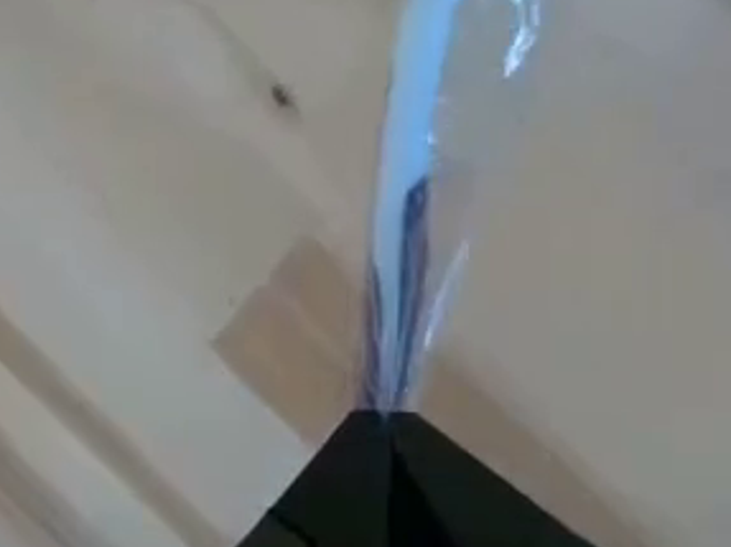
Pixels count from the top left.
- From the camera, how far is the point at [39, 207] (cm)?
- About 19.8 cm.
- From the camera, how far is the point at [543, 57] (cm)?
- About 17.4 cm.
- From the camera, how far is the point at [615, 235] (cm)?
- About 17.5 cm.
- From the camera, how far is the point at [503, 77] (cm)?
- About 17.6 cm.
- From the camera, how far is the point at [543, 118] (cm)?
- About 17.5 cm.
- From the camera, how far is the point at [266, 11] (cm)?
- About 18.2 cm.
